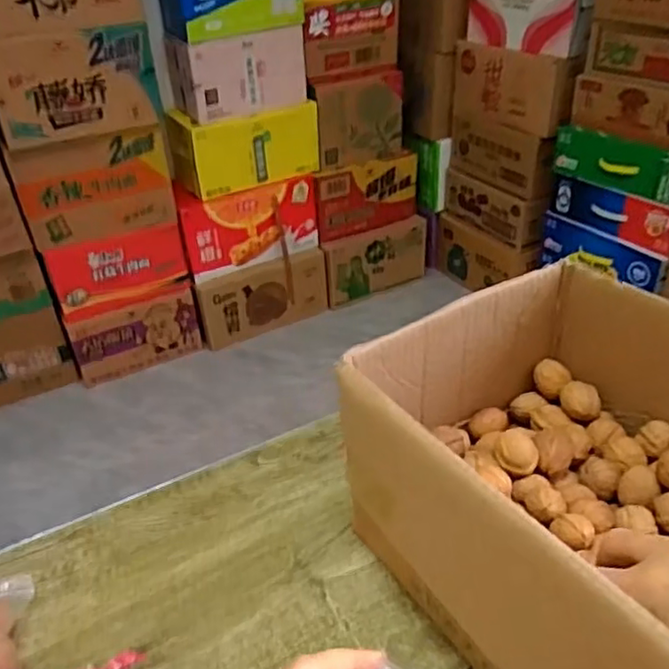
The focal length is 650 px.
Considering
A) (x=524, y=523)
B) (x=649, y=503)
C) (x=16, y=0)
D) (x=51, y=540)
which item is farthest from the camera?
(x=16, y=0)

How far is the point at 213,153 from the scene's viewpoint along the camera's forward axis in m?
1.767

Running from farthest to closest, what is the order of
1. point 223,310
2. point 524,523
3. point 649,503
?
point 223,310
point 649,503
point 524,523

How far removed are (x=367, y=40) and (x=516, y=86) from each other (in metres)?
0.423

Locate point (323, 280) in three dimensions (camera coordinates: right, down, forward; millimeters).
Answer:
(-36, -162, 2043)

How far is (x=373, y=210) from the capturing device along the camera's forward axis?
6.756 ft

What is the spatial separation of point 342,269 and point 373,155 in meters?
0.344

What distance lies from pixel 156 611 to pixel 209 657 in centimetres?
6.3

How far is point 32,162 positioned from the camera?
1557mm

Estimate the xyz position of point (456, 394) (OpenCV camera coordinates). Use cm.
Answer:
(10.7, 5.4, 57.8)

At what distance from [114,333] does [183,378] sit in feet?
0.758

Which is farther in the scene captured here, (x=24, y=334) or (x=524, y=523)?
(x=24, y=334)

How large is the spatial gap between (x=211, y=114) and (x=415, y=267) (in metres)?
0.795

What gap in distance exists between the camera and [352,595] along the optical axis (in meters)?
0.509

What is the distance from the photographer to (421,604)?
0.496 metres

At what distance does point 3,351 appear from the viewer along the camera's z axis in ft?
5.648

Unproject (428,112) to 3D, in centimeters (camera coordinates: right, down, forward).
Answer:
(28.0, -65.7, 203.1)

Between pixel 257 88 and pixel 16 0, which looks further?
pixel 257 88

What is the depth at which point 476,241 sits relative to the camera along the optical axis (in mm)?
2056

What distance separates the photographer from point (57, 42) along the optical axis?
1471 millimetres

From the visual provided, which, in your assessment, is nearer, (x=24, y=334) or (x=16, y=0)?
(x=16, y=0)

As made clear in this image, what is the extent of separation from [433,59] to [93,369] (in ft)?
4.293

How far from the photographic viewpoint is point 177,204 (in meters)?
1.780
